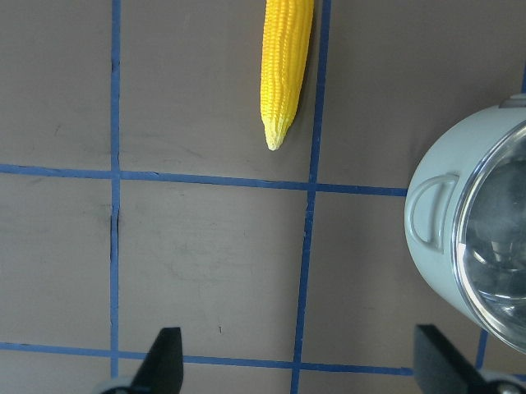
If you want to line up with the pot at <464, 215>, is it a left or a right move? right
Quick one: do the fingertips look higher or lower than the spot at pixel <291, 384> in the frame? higher
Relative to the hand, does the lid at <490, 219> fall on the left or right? right
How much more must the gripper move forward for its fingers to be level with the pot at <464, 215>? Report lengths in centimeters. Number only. 17.5
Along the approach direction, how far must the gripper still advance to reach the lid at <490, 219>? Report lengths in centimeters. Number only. 26.3
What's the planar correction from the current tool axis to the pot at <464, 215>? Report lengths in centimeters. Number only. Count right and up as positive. [16.2, 2.4]
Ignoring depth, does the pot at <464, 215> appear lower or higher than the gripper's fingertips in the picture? higher
